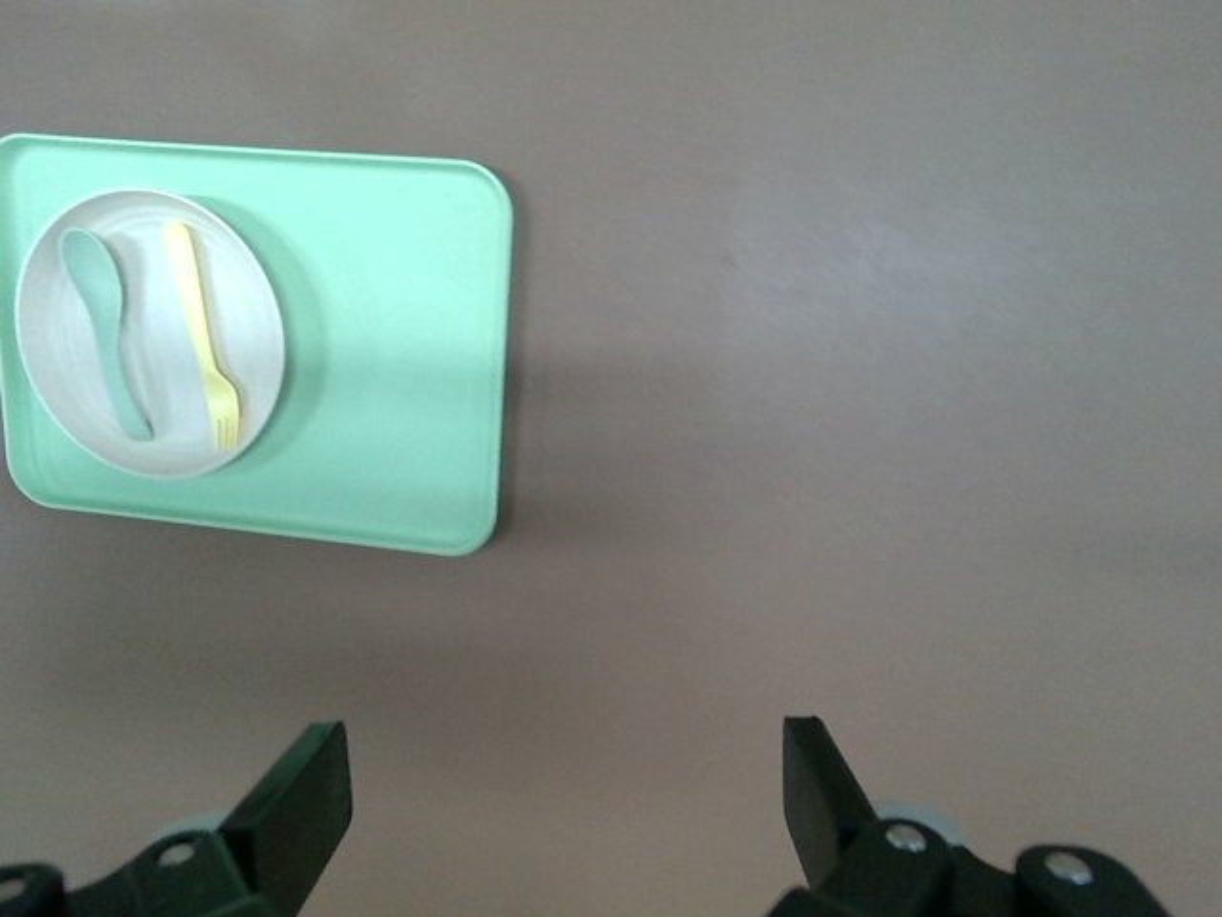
the plate at pixel <58, 344> width across: 187 millimetres
sensor-to-fork distance: 505 millimetres
